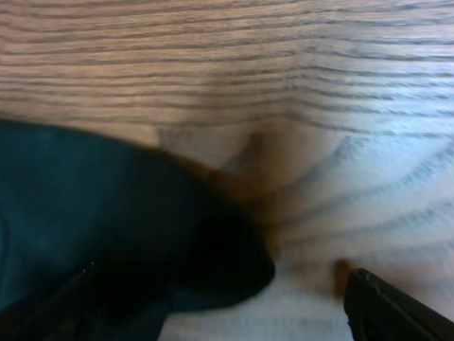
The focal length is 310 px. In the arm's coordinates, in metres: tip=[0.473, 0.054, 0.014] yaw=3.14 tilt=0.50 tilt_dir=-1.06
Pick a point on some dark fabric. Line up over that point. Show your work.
Dark fabric: at (50, 199)
Spot straight below the gripper: (229, 270)
Gap right in the picture ~ -0.069 m
Gap up in the picture ~ 0.022 m
Picture right, in the arm's axes = (cos(yaw), sin(yaw)) = (cos(3.14), sin(3.14)) = (-1.000, 0.002)
Picture up, in the arm's axes = (-sin(yaw), cos(yaw)) = (-0.002, -1.000)
Move = gap right * picture right + gap up * picture up = -0.069 * (-1.000, 0.002) + 0.022 * (-0.002, -1.000) = (0.069, -0.022) m
Target = tip + move = (0.473, 0.054) + (0.069, -0.022) = (0.542, 0.032) m
Length of the move = sqrt(0.069**2 + (-0.022)**2) = 0.072 m
Lined up before moving (within 0.02 m)? 0.072 >= 0.02, so no
